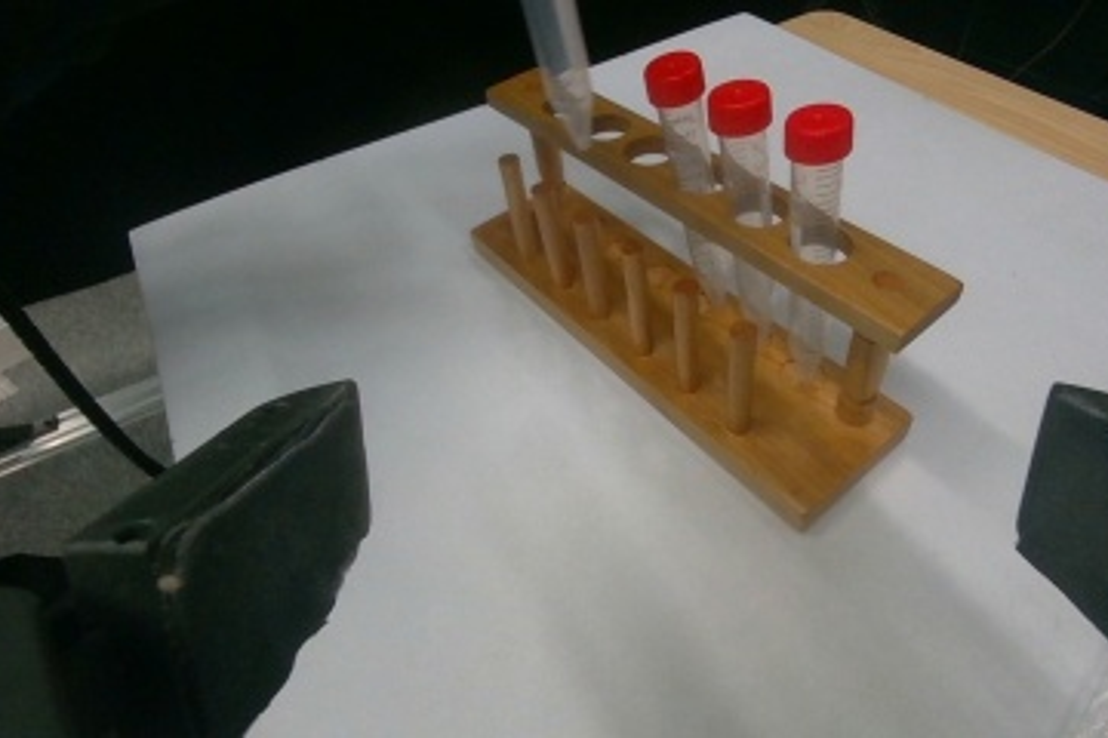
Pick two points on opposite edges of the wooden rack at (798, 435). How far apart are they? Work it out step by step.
Physical span ≈ 20.9 cm
Edges: (507, 213), (910, 419)
Apparent span = √((910 - 507)² + (419 - 213)²) = 453 px
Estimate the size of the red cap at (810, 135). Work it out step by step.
Physical span ≈ 1.9 cm
Edges: (786, 135), (851, 135)
Apparent span = 851 - 786 = 65 px
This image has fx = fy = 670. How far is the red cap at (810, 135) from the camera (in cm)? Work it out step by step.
Distance = focal length × physical span / apparent span = 670 × 1.9 / 65 = 19.6 cm
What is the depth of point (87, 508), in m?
1.119
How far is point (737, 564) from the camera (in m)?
0.249
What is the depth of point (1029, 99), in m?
0.485
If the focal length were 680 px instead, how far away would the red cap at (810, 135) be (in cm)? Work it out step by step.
Distance = focal length × physical span / apparent span = 680 × 1.9 / 65 = 19.9 cm
